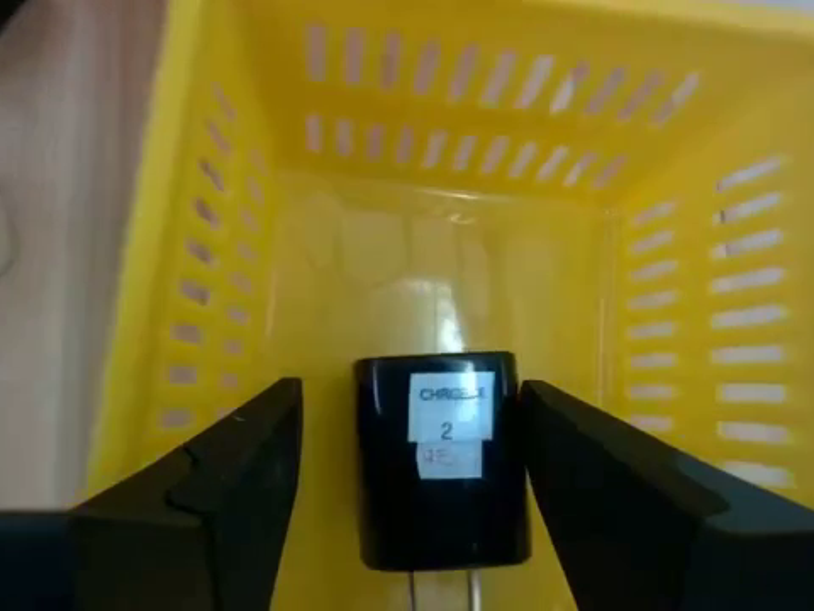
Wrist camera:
Sideways adjustment for the white label at (x=436, y=459), in centimeters?
0.3 centimeters right, more or less.

